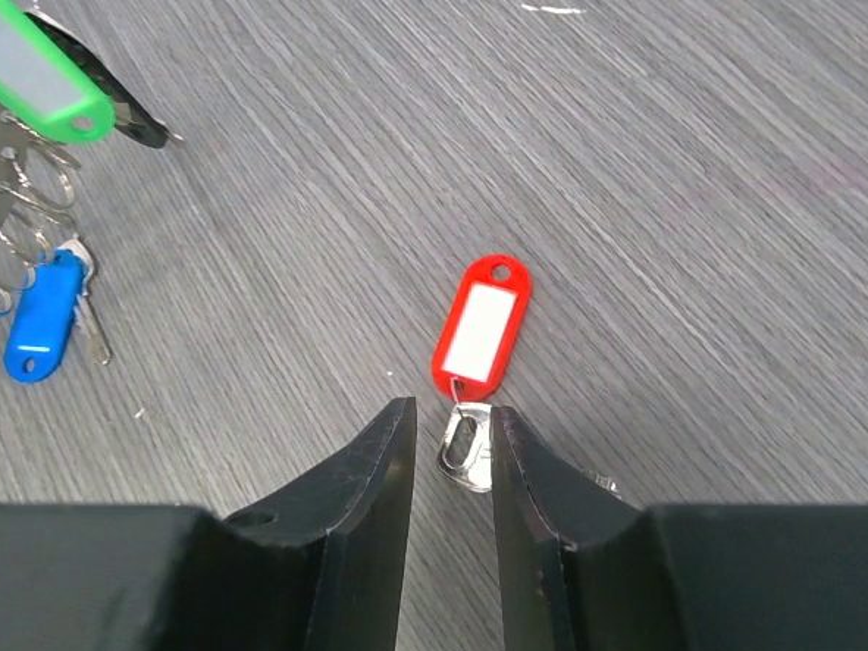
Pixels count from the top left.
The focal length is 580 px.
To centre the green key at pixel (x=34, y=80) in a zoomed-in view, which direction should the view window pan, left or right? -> left
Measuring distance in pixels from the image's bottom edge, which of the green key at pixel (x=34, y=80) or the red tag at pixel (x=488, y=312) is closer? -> the red tag
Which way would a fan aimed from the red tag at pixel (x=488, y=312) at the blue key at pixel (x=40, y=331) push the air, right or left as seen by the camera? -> left
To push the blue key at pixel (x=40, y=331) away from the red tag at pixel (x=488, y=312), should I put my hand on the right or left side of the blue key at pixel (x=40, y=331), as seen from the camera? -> right
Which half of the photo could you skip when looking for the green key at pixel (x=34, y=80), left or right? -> right
